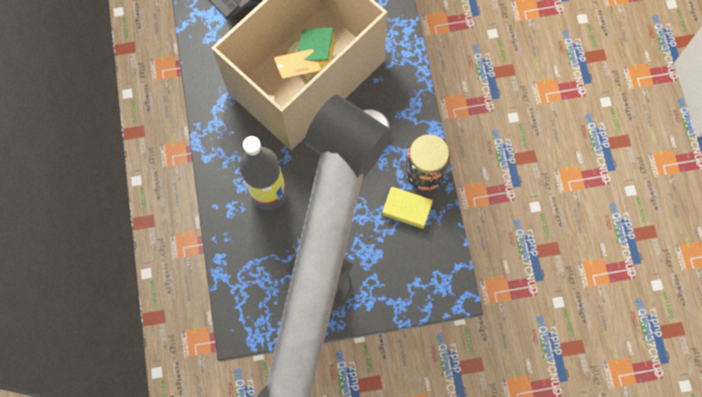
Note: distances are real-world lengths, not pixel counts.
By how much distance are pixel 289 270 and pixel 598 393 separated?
1407 mm

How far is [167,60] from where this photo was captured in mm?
3020

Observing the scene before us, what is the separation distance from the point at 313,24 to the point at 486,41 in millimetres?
1146

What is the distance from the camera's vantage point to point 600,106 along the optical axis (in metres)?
2.941

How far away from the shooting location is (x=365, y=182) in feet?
6.267

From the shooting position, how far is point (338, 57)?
1757mm

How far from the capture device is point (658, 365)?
2.687m

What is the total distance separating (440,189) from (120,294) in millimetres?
1112

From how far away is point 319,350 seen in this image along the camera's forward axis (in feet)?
4.099

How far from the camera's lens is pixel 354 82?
1.940 m

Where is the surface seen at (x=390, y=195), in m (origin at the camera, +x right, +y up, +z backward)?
(0.083, 0.006, -1.869)

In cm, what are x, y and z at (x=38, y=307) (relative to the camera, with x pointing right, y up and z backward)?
(-64.9, -22.6, -183.5)

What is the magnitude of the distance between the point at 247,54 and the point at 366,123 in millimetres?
753

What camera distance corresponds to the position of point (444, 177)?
1870 millimetres

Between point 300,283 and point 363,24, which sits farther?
point 363,24

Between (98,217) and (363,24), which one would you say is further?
(98,217)

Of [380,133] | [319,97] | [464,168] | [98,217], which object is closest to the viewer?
[380,133]
